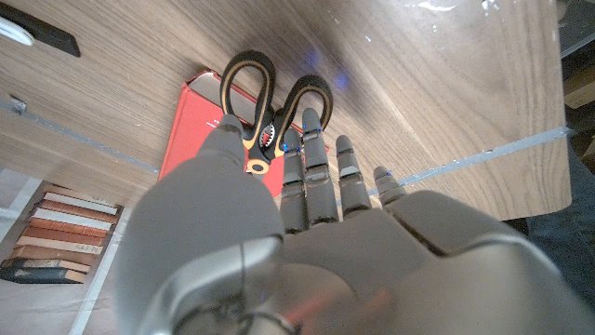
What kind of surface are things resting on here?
A wood-grain tabletop
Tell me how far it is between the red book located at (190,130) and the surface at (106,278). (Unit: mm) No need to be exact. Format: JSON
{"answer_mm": 461}
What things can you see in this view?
There is a grey robotic hand, a tool with black and orange looped handles, a red book, a wood-grain table and a stack of books off to the side.
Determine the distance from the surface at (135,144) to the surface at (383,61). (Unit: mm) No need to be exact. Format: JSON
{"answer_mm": 343}
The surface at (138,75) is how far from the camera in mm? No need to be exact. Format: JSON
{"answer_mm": 212}
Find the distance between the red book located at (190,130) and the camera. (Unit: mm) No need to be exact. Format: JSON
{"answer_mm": 230}
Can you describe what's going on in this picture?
A grey robotic hand reaches toward a black and orange handled tool, which looks like scissors or pliers, resting on a red book on a wooden surface.
